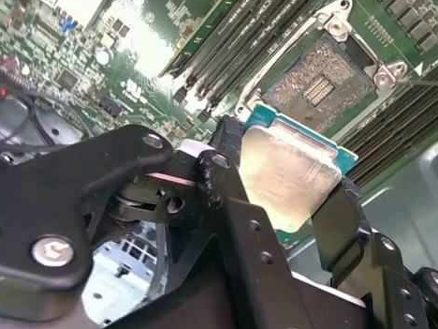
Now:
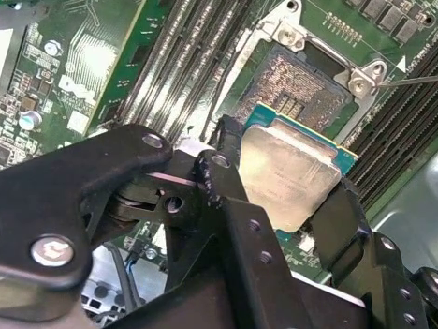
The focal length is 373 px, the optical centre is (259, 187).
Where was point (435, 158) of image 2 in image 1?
[429, 150]
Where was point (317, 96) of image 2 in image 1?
[348, 81]
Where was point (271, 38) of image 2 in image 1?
[322, 27]
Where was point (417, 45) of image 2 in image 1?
[434, 55]
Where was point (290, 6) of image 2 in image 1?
[343, 4]
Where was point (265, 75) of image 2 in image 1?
[310, 56]
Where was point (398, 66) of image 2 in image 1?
[415, 69]
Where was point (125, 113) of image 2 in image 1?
[188, 65]
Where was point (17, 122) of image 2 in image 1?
[92, 55]
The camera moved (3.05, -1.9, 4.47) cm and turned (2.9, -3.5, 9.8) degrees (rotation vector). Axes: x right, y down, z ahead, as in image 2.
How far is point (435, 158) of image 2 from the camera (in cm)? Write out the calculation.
In image 1: (429, 150)
Lens distortion: small
With the camera's turn undone = (429, 150) rotated by (-2.9, 3.5, -9.8) degrees = (449, 137)
Parallax in y = 137 - 158 = -21 px
Pixels from centre = 137 - 187 = -50 px
Depth = (focal length * move down - pixels from centre * move ahead) / parallax = (373 * (-1.9) - (-50) * 4.47) / (-21) = (-708.7 - (-223.5)) / (-21) = -485.2 / (-21) = 23.1 cm
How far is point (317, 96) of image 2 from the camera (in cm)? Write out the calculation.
In image 1: (348, 81)
Lens distortion: small
With the camera's turn undone = (348, 81) rotated by (-2.9, 3.5, -9.8) degrees = (353, 84)
Parallax in x = 353 - 317 = 36 px
Pixels from centre = 353 - 259 = 94 px
Depth = (focal length * move right - pixels from centre * move ahead) / parallax = (373 * 3.05 - 94 * 4.47) / 36 = (1137.65 - 420.18) / 36 = 717.47 / 36 = 19.9 cm
